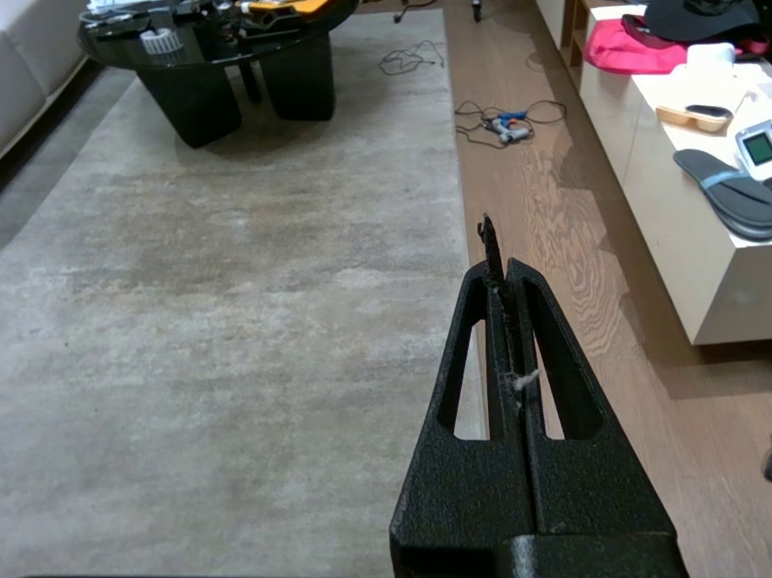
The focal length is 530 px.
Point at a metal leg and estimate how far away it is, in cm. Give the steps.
Location: (191, 93)
Endpoints: (164, 112), (228, 80)
Apparent size = √((228 - 164)² + (112 - 80)²) = 72 px
Real size ≈ 24.5 cm
Distance = focal length · real size / apparent size = 530 · 24.5 / 72 = 180.3 cm
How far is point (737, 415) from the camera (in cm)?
114.5
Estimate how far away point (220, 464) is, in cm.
112.5
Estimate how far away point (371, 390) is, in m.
1.228
